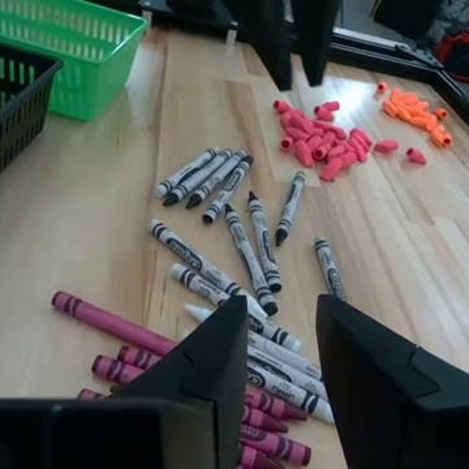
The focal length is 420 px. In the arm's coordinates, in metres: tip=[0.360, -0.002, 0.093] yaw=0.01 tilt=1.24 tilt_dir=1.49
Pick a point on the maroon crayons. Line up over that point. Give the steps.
Maroon crayons: at (276, 446)
Where the gripper would land: (210, 465)
Gap right in the image ≈ 0.027 m
Gap up in the image ≈ 0.008 m
Image right, in the arm's axes = (cos(yaw), sin(yaw)) = (cos(0.01), sin(0.01)) = (1.000, 0.010)
Image up, in the arm's axes = (-sin(yaw), cos(yaw)) = (-0.010, 1.000)
Move = gap right × image right + gap up × image up = 0.027 × (1.000, 0.010) + 0.008 × (-0.010, 1.000) = (0.027, 0.008) m
Target = tip + move = (0.360, -0.002) + (0.027, 0.008) = (0.387, 0.006) m
Distance to move = √(0.027² + 0.008²) = 0.028 m
Lined up to begin with (within 0.02 m)? 0.028 ≥ 0.02, so no
